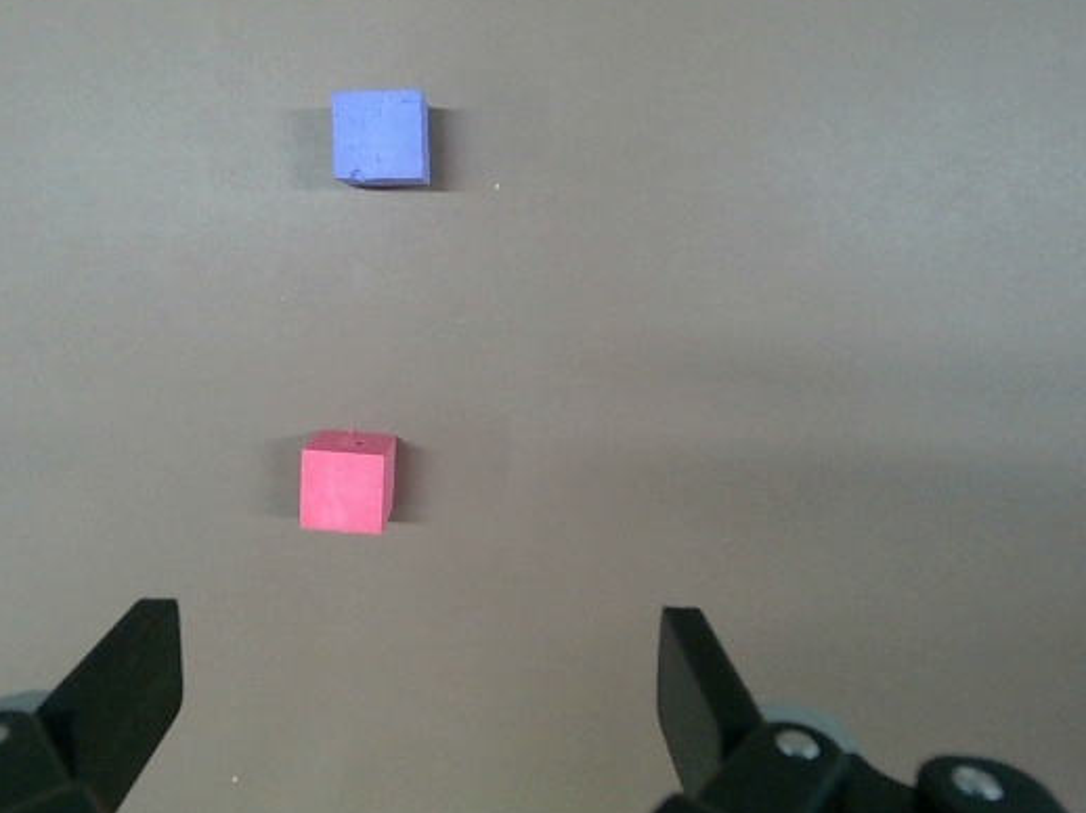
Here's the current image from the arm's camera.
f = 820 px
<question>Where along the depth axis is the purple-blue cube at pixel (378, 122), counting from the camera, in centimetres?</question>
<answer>55.0 centimetres</answer>
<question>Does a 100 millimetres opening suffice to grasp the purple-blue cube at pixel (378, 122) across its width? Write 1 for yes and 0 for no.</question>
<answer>1</answer>
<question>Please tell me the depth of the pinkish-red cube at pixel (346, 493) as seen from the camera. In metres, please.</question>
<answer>0.582 metres</answer>
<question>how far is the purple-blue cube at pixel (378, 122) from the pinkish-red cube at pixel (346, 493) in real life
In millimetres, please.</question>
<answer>260 millimetres</answer>
